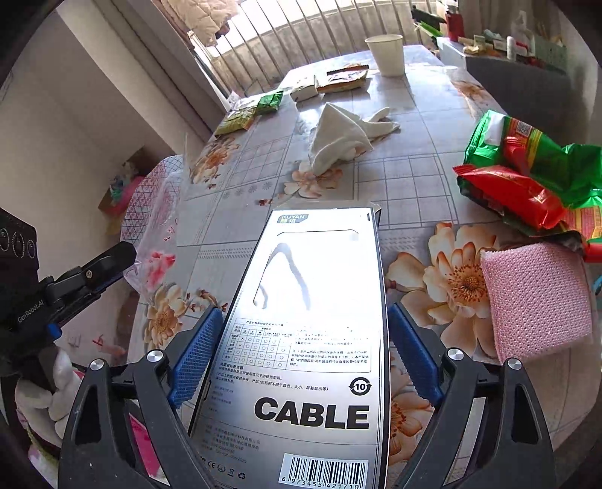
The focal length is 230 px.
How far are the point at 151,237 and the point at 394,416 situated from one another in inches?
8.57

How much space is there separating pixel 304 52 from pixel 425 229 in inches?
87.60

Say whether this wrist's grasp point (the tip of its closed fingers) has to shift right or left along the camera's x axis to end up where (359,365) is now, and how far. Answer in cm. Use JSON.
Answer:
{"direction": "right", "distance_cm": 2.0}

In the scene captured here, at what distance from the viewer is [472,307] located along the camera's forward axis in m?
0.139

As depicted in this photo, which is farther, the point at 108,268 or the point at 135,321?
the point at 135,321

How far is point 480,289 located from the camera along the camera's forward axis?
14.1 centimetres

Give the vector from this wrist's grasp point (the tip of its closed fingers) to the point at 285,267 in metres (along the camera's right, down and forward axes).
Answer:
(-0.014, -0.024, 0.010)

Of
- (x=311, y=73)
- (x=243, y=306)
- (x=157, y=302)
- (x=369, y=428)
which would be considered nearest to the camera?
(x=369, y=428)

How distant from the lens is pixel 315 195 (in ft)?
0.839

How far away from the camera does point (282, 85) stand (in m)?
0.648

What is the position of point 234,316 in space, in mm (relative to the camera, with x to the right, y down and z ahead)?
(-39, 37, 116)

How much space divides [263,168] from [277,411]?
0.313 meters

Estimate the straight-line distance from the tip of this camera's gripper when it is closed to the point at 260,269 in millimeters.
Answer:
39

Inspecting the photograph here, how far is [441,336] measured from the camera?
14.0cm

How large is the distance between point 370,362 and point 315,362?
24 millimetres

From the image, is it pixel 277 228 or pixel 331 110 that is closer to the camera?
pixel 277 228

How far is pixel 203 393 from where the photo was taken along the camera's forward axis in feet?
0.269

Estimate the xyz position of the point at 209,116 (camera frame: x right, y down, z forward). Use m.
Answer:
(-0.570, -0.756, 1.099)

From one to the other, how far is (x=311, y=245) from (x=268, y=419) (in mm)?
107

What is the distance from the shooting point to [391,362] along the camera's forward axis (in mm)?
146

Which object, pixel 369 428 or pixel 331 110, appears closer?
pixel 369 428

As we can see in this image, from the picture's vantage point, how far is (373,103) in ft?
1.028

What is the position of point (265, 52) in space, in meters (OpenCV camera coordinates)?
(-0.400, -1.828, 1.565)

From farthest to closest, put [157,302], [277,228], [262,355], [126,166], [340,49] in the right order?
[340,49] > [126,166] > [157,302] > [277,228] > [262,355]

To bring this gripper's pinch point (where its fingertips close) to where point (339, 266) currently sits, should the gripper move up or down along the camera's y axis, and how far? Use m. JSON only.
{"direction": "up", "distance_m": 0.025}

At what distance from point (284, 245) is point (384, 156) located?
174mm

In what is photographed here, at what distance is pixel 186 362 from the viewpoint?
0.071m
